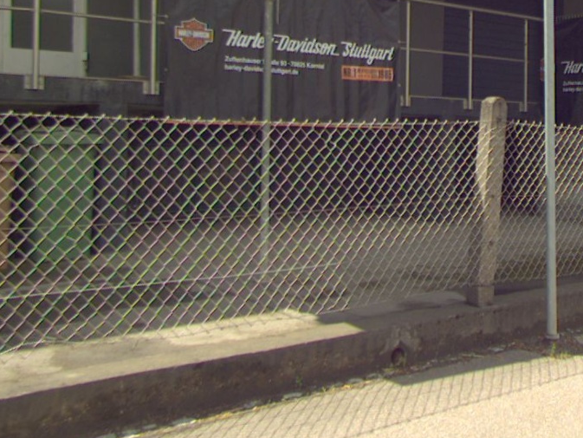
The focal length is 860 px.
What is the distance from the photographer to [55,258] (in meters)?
7.44

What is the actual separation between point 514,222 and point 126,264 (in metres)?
4.79

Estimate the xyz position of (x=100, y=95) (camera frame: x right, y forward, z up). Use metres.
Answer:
(-1.61, 7.67, 1.03)

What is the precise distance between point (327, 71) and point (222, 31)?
4.08ft

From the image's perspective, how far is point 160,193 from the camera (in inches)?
386

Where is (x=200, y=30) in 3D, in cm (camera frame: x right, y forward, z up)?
(-82, 807, 168)

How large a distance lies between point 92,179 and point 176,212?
7.00ft

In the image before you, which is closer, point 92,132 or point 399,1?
point 92,132

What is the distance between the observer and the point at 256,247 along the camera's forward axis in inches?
315

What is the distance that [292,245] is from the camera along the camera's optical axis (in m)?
8.21

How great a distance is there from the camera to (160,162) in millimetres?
9794

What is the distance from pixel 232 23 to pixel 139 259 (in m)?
2.29

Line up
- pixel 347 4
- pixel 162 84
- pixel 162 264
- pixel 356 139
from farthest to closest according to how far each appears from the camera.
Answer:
pixel 356 139, pixel 347 4, pixel 162 84, pixel 162 264

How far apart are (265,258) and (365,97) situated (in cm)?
301

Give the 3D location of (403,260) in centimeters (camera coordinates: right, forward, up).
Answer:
(98, 749, -35)

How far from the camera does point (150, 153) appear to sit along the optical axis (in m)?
9.74

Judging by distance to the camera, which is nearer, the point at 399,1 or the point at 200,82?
the point at 200,82

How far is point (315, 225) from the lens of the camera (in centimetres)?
957

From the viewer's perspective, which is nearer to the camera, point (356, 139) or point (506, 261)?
point (506, 261)

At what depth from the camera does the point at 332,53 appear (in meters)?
8.84

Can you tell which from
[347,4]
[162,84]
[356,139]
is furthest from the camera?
[356,139]

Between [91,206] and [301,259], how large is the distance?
6.40 ft

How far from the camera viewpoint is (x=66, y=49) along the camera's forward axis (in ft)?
31.5
